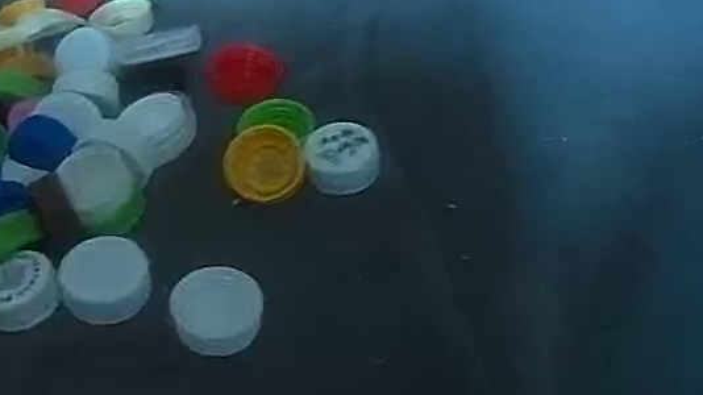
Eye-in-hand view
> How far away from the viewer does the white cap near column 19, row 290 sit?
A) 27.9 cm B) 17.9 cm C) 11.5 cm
A) 27.9 cm
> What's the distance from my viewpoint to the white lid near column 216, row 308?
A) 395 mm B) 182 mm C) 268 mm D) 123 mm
C) 268 mm
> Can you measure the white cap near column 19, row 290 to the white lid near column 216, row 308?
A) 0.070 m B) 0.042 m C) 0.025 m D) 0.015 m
A) 0.070 m
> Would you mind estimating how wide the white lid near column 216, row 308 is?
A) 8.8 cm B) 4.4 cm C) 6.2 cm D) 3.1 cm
D) 3.1 cm
